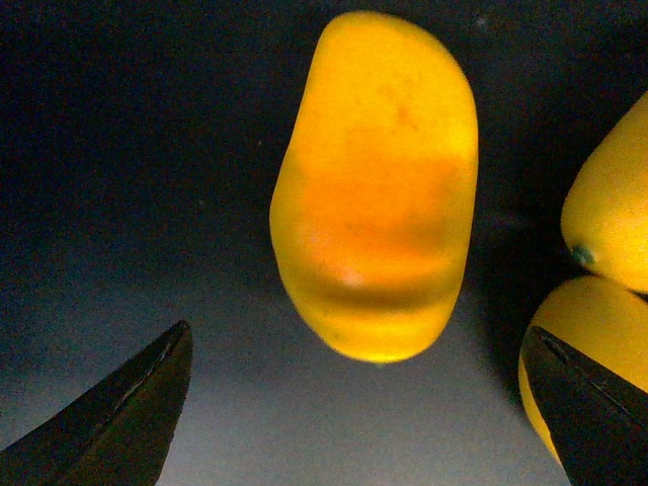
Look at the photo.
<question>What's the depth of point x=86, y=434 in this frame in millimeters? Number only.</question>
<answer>64</answer>
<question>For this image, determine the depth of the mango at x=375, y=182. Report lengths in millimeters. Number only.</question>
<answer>110</answer>
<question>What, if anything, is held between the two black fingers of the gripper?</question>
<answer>Nothing.</answer>
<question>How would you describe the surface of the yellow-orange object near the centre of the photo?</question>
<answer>Its surface is smooth, with faint darker marks near the upper part.</answer>
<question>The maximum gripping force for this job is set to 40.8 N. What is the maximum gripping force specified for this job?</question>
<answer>The maximum gripping force specified is 40.8 N.</answer>
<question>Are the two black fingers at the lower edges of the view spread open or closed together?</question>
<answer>The two black fingers are spread open.</answer>
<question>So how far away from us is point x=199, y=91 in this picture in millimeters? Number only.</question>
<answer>161</answer>
